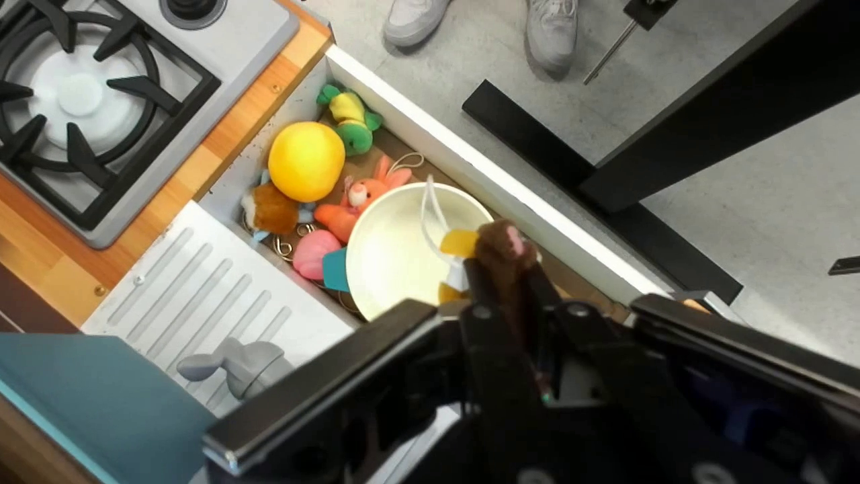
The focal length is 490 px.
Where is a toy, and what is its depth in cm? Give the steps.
Pixel: (359, 122)
Opposite edges: (336, 87), (370, 147)
Size in pixels = √((370 - 336)² + (147 - 87)²) = 69 px
Physical size ≈ 6.1 cm
Depth = focal length · physical size / size in pixels = 490 · 6.1 / 69 = 43.3 cm
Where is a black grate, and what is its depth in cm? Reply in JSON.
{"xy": [34, 24], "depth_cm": 35.1}
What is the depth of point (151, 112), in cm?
33.8
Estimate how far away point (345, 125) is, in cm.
42.8
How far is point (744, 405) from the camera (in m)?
0.10
